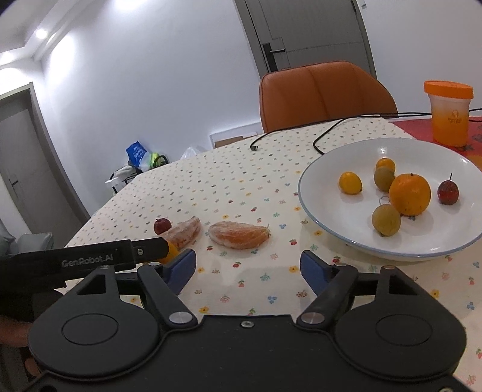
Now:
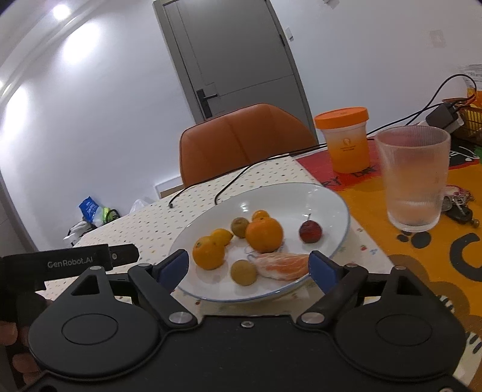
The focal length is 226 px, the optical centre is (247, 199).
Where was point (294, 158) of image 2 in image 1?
[387, 120]
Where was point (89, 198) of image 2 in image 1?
[137, 143]
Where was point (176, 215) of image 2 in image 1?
[265, 158]
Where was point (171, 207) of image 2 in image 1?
[254, 149]
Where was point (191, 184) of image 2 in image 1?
[273, 130]
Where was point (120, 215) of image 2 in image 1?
[168, 161]
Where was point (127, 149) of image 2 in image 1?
[183, 96]
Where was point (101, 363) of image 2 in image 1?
on the gripper
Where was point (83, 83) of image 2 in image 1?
[138, 29]
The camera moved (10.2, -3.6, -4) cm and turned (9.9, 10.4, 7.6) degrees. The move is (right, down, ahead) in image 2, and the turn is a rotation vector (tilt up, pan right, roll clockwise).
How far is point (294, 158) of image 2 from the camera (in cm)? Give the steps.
Match in image 1: (387, 120)
Lens distortion: too large to triangulate
Depth by eye ≈ 55.8 cm
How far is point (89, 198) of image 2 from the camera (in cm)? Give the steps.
Match in image 1: (137, 143)
Lens distortion: too large to triangulate
Depth by eye ≈ 170.5 cm
